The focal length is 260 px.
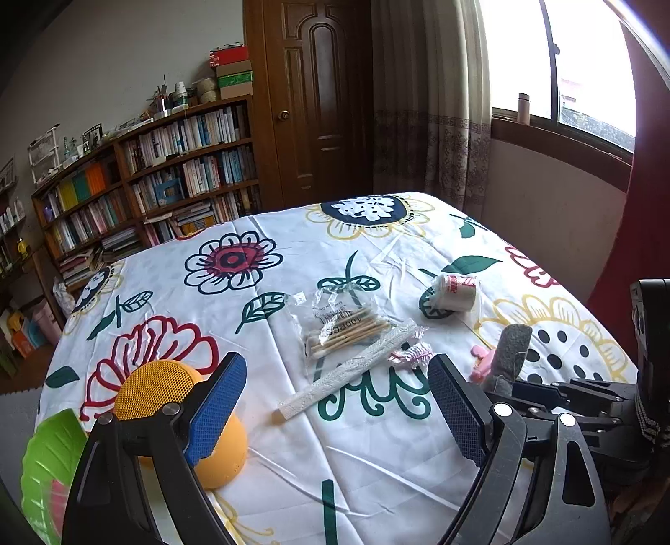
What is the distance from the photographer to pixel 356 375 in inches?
7.87

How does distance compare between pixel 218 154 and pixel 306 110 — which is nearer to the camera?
pixel 218 154

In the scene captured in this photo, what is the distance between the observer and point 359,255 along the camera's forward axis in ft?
1.130

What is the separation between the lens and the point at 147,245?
124.8 cm

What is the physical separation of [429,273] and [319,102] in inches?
64.08

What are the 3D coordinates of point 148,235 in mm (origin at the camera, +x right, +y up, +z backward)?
(-1128, 291, -1236)

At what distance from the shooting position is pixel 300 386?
0.201m

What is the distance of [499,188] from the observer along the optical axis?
104.9 centimetres

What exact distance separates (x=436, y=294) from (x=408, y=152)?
4.576 feet

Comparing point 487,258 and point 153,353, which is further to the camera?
point 487,258

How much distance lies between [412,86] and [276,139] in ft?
2.950

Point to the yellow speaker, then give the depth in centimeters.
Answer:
(168, 394), 10.7 centimeters

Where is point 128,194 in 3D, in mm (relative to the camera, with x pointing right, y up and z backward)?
(-1195, 514, -1057)

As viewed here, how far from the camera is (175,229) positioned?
1321 millimetres

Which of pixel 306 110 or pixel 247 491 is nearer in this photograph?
pixel 247 491

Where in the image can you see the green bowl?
[46, 465]

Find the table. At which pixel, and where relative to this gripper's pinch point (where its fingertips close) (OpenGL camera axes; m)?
[293, 461], offset (-0.030, -0.091, -0.020)

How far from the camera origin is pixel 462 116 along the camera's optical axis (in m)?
0.927

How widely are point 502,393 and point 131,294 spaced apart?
1.517 feet

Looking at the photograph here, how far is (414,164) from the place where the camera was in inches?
53.55
